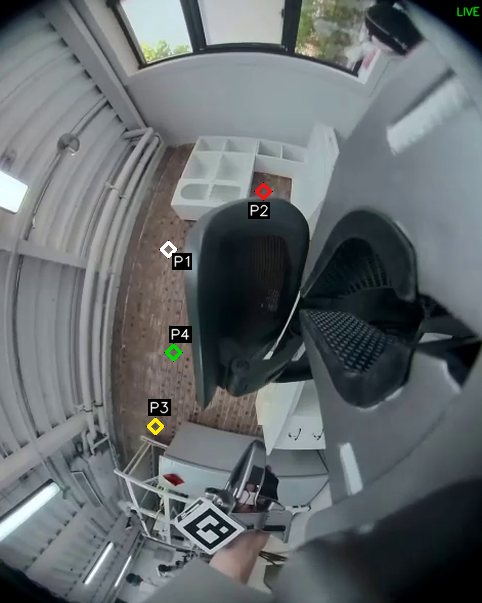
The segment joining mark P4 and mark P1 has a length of 4 ft.
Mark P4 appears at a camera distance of 5 ft.
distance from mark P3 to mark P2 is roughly 10 ft
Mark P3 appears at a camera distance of 5 ft.
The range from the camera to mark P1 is 5 ft.
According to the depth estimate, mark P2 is 5 ft from the camera.
